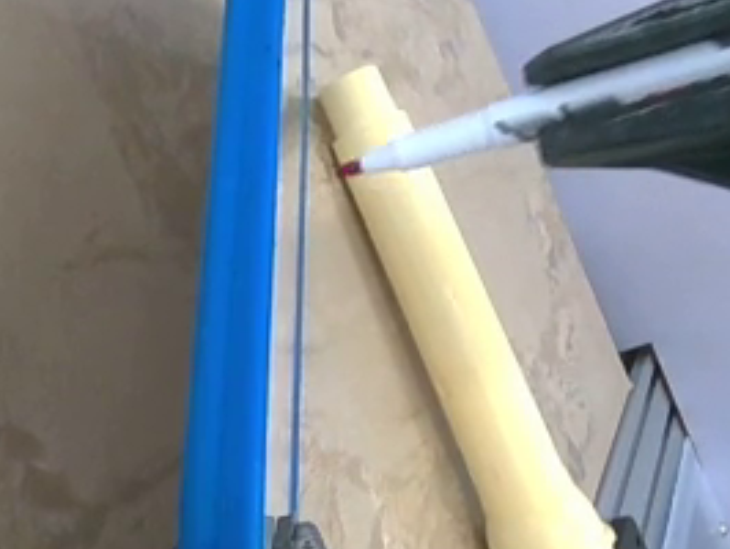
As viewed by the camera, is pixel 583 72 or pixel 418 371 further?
pixel 418 371

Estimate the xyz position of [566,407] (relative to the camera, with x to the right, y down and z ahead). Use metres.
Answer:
(0.106, 0.071, 0.568)

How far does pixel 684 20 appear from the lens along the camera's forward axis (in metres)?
0.211

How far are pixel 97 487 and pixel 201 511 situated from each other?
0.189 metres

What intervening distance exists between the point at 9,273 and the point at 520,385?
0.716 ft

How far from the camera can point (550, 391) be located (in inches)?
21.82

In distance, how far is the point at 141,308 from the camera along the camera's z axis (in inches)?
11.21

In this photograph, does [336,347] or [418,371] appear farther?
[418,371]

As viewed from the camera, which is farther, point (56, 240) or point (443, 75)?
point (443, 75)

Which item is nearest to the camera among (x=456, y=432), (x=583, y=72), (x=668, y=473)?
(x=583, y=72)

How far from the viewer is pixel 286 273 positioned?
0.360 meters

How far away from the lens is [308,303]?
1.201 ft

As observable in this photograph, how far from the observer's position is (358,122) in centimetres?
40.7

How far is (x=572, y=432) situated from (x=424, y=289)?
19.4 cm

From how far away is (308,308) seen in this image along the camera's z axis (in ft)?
1.199

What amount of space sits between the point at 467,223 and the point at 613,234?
0.694 feet

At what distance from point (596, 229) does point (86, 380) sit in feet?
1.654

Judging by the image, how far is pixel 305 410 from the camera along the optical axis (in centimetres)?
34.2

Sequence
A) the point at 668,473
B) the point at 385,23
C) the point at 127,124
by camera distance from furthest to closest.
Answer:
the point at 668,473
the point at 385,23
the point at 127,124

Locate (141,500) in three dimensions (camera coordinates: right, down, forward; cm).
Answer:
(-5.5, 5.6, 25.8)

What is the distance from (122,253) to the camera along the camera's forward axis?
0.286 meters

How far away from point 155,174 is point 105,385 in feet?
0.248

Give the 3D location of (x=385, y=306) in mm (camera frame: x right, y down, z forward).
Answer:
(8, 13, 416)
